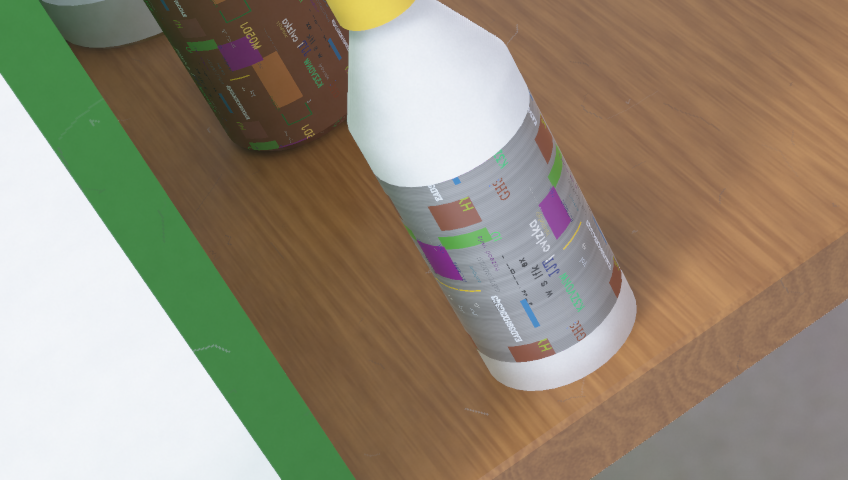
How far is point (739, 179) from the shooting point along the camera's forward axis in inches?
32.72

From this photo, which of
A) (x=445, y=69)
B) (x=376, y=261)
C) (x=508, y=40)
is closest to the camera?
(x=445, y=69)

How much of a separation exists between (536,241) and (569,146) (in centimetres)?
14.4

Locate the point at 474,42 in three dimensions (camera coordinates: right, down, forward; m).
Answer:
(0.016, -0.064, 0.727)

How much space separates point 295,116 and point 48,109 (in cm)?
32.8

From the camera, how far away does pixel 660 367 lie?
78.1cm

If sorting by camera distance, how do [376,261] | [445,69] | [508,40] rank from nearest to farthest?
[445,69] < [376,261] < [508,40]

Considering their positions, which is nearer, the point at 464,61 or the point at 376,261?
the point at 464,61

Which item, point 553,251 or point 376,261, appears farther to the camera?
point 376,261

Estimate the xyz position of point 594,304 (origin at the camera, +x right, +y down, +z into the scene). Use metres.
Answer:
(0.059, 0.022, 0.777)

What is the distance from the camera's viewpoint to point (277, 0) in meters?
0.93

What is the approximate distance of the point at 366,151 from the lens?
0.74 metres

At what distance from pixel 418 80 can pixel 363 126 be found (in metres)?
0.03

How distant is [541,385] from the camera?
79.0cm

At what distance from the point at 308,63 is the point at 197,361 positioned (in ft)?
3.33

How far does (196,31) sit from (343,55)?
6.6 centimetres

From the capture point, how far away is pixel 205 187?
982mm

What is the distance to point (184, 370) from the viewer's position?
193.4 cm

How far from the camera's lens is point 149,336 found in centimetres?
199.3

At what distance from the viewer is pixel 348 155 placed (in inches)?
37.50

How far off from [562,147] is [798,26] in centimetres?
10.4

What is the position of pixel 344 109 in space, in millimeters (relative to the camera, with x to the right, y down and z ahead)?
(-34, -56, 965)

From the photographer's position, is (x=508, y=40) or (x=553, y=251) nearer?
(x=553, y=251)
